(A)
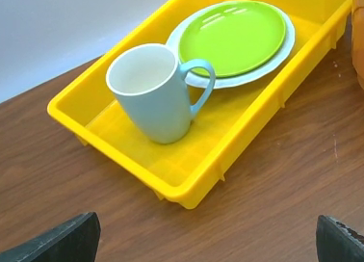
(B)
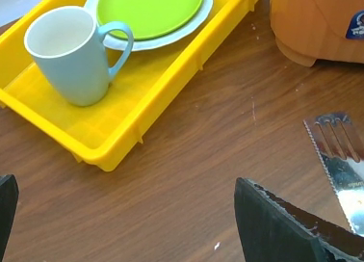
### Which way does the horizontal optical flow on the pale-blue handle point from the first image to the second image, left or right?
left

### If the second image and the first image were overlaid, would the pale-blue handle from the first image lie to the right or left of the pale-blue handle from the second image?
right

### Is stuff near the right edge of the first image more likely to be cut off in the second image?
no

